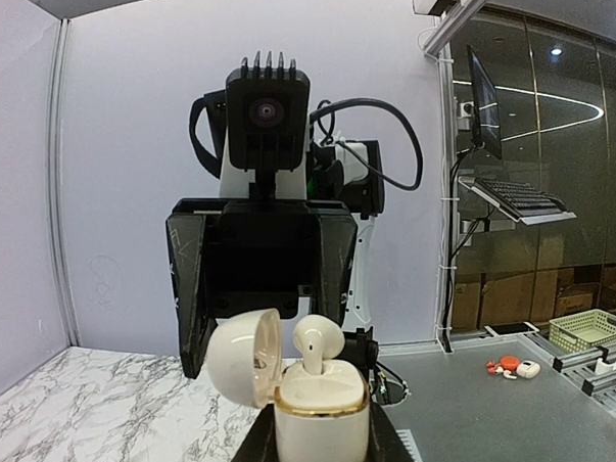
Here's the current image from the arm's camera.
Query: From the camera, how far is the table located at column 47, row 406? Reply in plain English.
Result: Maybe 0.487 meters.
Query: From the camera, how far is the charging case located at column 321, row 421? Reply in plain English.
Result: Maybe 0.062 meters.
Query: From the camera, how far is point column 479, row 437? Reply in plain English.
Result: Maybe 0.425 meters.
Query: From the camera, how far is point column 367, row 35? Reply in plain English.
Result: Maybe 0.715 meters.
